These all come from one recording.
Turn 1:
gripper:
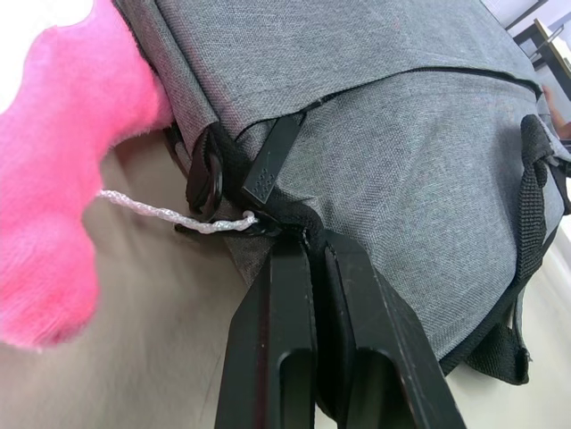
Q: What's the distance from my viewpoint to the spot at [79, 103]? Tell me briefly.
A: Somewhere near 83 mm.
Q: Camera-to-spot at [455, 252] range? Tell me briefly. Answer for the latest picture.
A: About 111 mm from the camera.
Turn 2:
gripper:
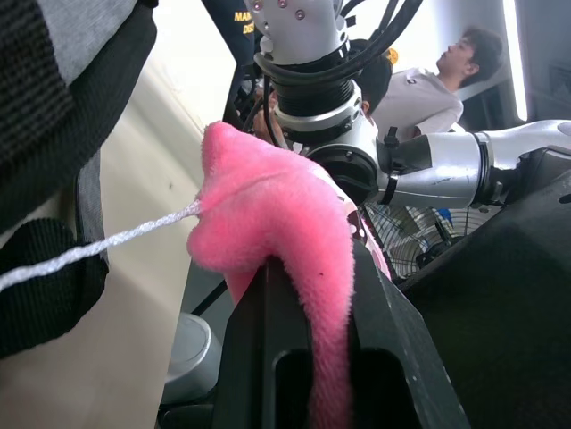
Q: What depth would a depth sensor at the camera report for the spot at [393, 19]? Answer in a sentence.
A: The spot at [393, 19] sits about 187 mm away.
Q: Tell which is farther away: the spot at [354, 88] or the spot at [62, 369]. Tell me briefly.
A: Probably the spot at [354, 88].
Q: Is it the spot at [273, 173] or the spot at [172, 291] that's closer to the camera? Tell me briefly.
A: The spot at [273, 173].
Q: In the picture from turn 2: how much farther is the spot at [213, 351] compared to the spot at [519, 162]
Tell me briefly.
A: Approximately 85 mm.
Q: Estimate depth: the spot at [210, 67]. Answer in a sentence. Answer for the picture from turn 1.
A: The camera is 95 mm from the spot at [210, 67].
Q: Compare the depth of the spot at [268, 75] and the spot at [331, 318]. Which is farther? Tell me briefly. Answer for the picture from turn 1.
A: Probably the spot at [268, 75].
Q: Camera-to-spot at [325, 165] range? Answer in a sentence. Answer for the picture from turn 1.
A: It's 102 mm away.
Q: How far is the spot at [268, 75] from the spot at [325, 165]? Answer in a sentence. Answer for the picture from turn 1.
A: That's roughly 31 mm.
